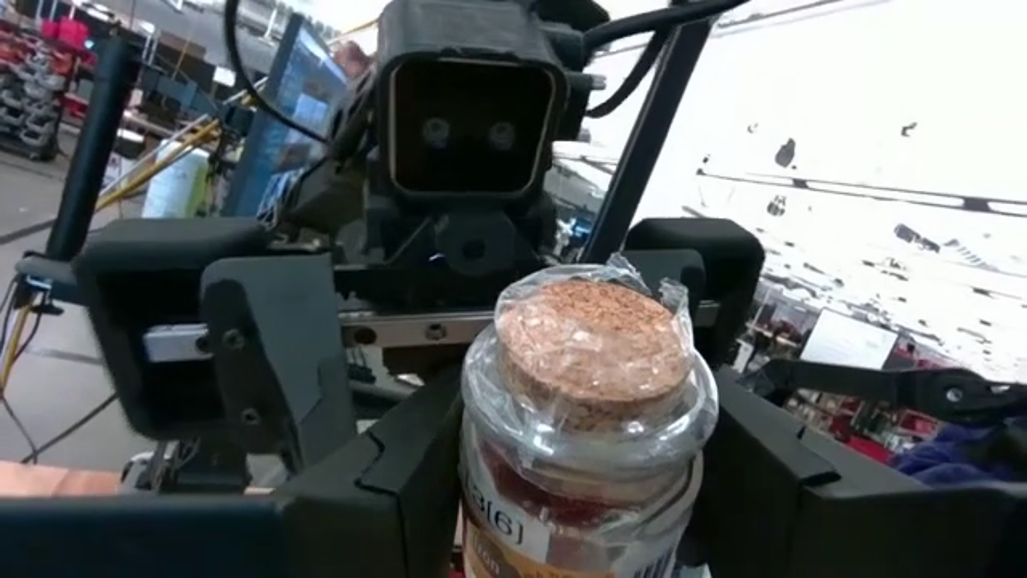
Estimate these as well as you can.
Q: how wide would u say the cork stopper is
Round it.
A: 3 centimeters.
